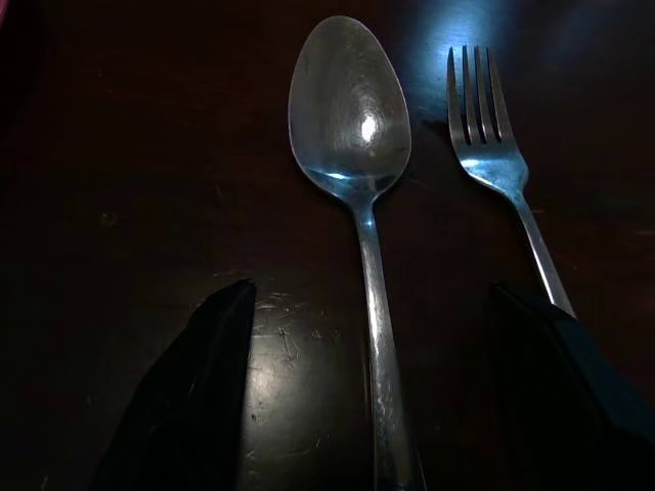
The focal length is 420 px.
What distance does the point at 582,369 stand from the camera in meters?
0.068

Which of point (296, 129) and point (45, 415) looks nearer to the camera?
point (45, 415)

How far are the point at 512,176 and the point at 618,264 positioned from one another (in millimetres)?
41

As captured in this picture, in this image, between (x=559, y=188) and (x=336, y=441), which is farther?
(x=559, y=188)

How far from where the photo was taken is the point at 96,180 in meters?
0.123

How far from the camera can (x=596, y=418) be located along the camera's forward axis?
0.063 metres

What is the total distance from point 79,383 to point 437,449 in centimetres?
8.4

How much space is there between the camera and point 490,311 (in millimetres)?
104

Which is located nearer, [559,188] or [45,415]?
[45,415]

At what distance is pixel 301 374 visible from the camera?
0.102 meters

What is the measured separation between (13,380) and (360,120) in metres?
0.114

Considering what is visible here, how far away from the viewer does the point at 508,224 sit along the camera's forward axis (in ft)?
0.422

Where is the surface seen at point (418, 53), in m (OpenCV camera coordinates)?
(0.036, -0.076, 0.166)

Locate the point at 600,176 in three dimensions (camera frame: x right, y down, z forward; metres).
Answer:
(0.094, -0.023, 0.142)

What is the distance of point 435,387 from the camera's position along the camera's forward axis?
10.0cm

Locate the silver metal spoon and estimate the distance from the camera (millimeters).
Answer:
(356,153), 127 millimeters

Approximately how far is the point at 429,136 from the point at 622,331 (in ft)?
0.271

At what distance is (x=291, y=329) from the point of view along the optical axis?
0.351 feet
